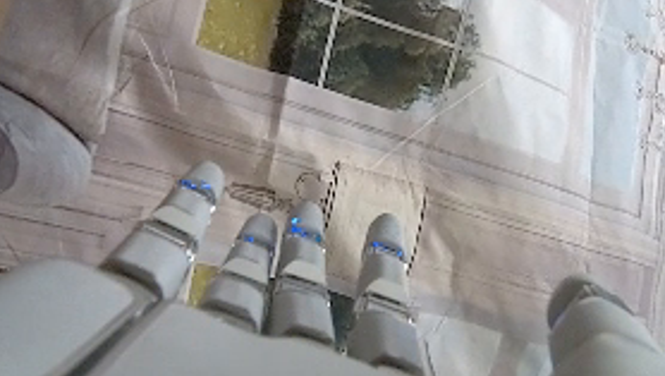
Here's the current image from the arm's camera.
Estimate, in the real 3D scene, the distance from the spot at pixel (553,130) to the spot at pixel (422,211). Measure in m.
0.174
How far away does the spot at pixel (324,173) sit from the point where this was shot (m)?
0.542
What's the camera's distance to the spot at pixel (539,87) (m)?
0.595
Compute the norm of the vector from the spot at pixel (324,173) to the spot at pixel (436,370). Measure in m.
0.253
Taking 0.39 meters as the threshold, is the spot at pixel (608,87) beyond it from the camera? (Y/N)
Y.
